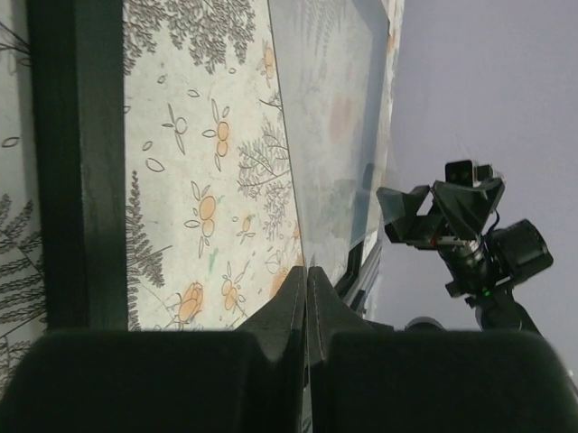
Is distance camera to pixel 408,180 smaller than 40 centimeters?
no
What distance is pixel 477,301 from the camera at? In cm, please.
48.8 centimeters
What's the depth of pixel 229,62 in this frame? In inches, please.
7.2 inches
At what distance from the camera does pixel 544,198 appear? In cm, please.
67.9 centimeters
